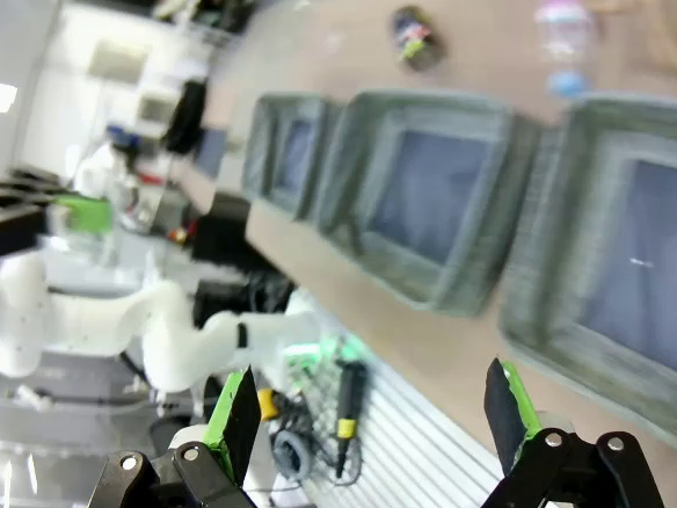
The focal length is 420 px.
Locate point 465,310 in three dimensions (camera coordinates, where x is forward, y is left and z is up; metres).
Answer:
(0.425, -0.131, -0.058)

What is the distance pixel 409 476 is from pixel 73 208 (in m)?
0.686

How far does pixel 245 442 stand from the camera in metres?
0.130

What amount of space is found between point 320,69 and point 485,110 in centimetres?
52.7

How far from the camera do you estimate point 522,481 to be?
3.33 inches

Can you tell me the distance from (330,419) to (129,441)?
313.8 centimetres

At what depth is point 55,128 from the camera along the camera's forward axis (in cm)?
450.0

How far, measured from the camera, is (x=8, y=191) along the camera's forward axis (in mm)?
224

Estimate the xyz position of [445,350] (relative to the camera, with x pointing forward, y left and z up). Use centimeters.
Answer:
(48.7, -12.7, -11.4)

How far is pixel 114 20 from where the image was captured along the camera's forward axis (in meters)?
4.409

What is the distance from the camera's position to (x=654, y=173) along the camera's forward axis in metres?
0.292

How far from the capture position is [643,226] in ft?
0.984

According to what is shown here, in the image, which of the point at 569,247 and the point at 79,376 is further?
the point at 79,376

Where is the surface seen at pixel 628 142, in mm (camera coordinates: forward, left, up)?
(311, -260, 102)

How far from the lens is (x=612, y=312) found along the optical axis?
0.318 m

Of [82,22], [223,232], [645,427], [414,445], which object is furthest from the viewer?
[82,22]

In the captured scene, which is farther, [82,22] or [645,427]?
[82,22]

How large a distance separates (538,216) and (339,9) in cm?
72.6

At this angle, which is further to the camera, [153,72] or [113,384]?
[153,72]

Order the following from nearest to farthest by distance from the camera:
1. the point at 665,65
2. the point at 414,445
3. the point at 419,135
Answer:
the point at 665,65, the point at 419,135, the point at 414,445

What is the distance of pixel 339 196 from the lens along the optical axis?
623mm

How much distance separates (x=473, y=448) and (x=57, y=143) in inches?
229.54

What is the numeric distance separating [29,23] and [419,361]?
5.227 metres
